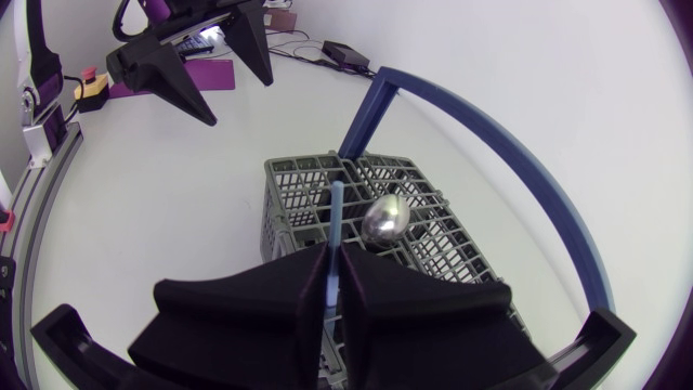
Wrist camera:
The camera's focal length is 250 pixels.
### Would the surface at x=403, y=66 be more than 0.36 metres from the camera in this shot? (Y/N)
Y.

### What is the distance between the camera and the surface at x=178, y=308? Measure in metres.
It's about 0.036 metres away.

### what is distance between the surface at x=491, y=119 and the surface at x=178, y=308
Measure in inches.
Looks like 5.1 inches.

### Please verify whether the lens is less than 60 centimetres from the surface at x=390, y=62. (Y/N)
N.

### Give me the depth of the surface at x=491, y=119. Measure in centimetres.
Around 9.6 centimetres.

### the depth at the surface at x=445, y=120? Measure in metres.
0.668 metres from the camera.

